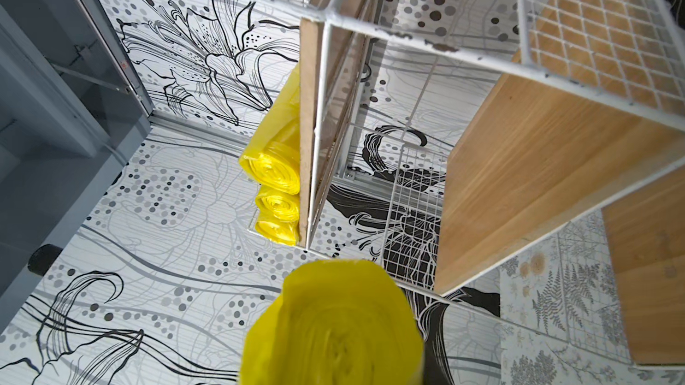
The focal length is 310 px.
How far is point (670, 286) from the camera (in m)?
0.33
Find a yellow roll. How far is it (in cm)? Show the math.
Pixel: (323, 360)
Endpoints: (244, 349), (422, 349)
Apparent size = 422 − 244 = 178 px
True size ≈ 3.9 cm
Depth = focal length × true size / apparent size = 310 × 3.9 / 178 = 6.8 cm
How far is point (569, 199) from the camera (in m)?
0.18
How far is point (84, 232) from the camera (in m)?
0.68
